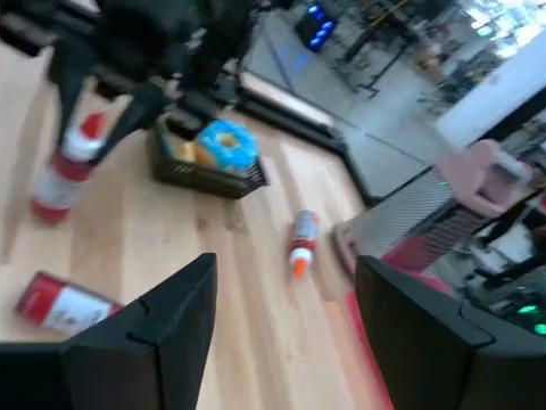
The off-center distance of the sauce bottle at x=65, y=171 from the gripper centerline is 16 cm left.
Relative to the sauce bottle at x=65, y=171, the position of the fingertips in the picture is lower.
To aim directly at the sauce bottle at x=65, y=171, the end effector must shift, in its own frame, down.
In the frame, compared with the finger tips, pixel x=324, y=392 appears lower.
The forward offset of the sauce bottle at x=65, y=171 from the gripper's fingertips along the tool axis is 19 cm.
